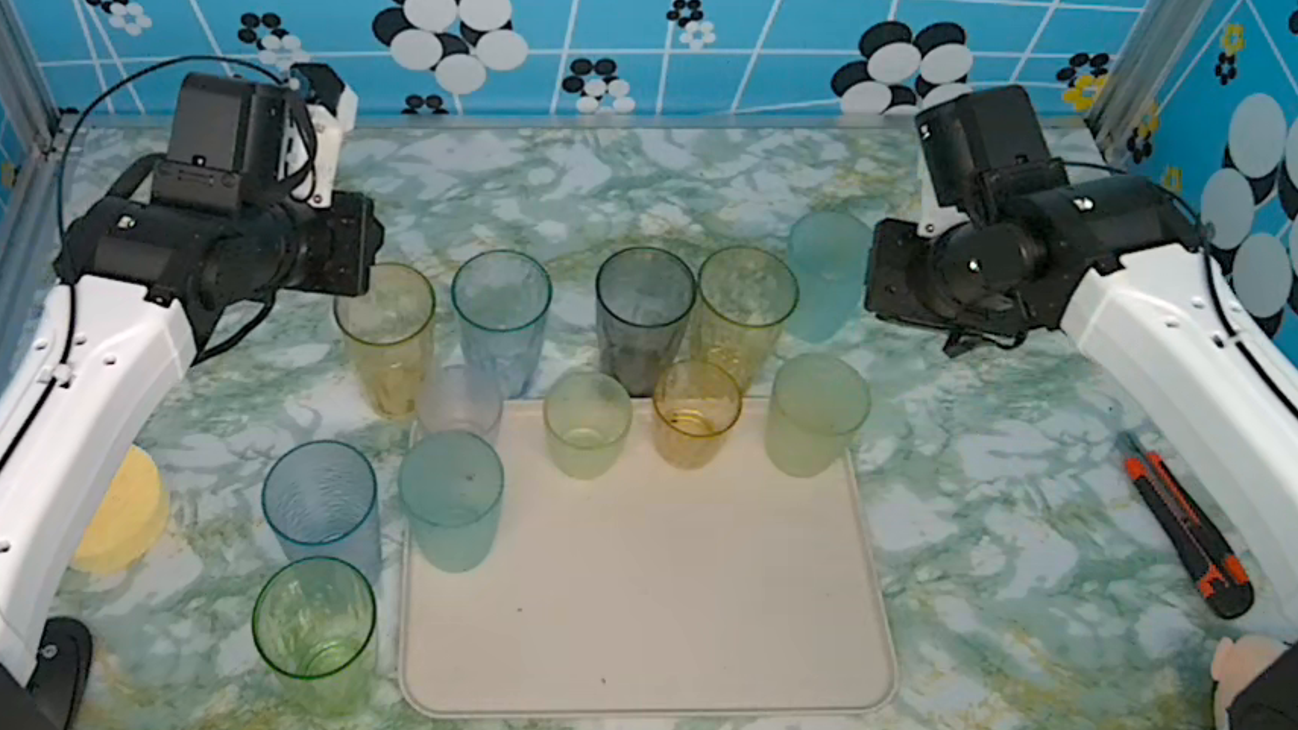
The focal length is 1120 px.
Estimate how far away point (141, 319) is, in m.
0.521
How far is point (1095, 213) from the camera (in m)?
0.573
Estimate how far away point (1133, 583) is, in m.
0.898
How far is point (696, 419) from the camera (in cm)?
98.4
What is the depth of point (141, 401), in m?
0.525
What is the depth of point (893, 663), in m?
0.849
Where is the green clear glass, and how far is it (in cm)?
(325, 674), 72.5 cm
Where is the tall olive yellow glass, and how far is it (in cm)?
(741, 325), 90.2 cm
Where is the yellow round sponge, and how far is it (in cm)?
(123, 519), 91.4 cm
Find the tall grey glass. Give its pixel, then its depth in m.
(645, 292), 0.983 m
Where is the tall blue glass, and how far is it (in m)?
(495, 290), 0.972 m
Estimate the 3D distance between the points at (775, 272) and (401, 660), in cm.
43.3
